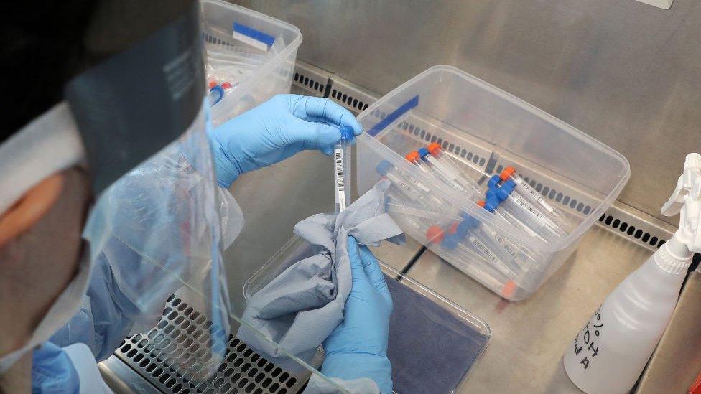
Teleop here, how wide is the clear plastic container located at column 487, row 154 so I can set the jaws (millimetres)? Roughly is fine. 214
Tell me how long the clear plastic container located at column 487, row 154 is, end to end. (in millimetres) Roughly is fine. 308
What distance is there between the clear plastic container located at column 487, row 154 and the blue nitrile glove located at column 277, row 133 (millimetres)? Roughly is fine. 284
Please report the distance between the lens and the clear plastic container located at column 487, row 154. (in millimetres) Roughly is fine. 1018
